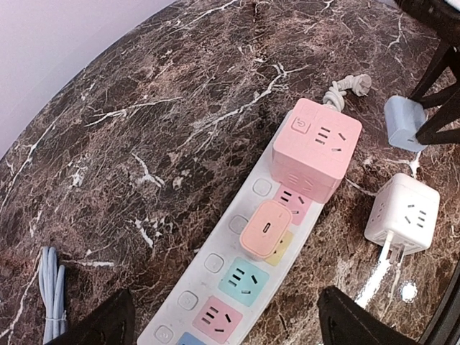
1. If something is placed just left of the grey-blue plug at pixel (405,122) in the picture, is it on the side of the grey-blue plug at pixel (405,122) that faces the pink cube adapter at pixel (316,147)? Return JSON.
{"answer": "yes"}
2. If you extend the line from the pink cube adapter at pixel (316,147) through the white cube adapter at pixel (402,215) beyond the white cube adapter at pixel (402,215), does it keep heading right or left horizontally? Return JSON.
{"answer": "right"}
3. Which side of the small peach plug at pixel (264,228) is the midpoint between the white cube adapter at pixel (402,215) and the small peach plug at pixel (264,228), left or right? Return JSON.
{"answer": "right"}
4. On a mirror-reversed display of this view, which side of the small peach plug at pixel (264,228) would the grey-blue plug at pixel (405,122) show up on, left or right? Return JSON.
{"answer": "left"}
